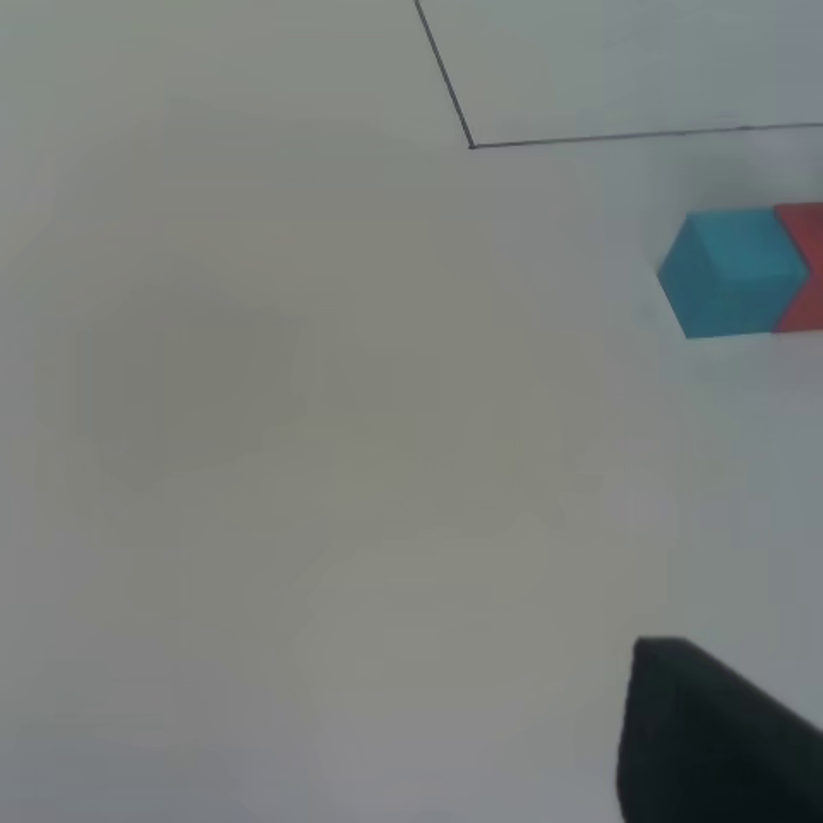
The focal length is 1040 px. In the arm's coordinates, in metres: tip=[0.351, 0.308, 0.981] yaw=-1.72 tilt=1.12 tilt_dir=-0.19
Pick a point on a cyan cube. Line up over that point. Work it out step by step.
Cyan cube: at (731, 271)
Where the gripper would land: below the image
Offset right in the image ~ 0.198 m
Offset up in the image ~ 0.272 m
Image right, in the arm's axes = (cos(yaw), sin(yaw)) = (cos(-1.72), sin(-1.72)) = (-0.149, -0.989)
Image up, in the arm's axes = (-sin(yaw), cos(yaw)) = (0.989, -0.149)
Move = offset right * image right + offset up * image up = 0.198 * (-0.149, -0.989) + 0.272 * (0.989, -0.149) = (0.240, -0.236) m
New position = tip + move = (0.351, 0.308) + (0.240, -0.236) = (0.591, 0.072) m
Distance to move = sqrt(0.240**2 + (-0.236)**2) = 0.337 m
Lined up before the move (within 0.02 m)? 0.337 >= 0.02, so no
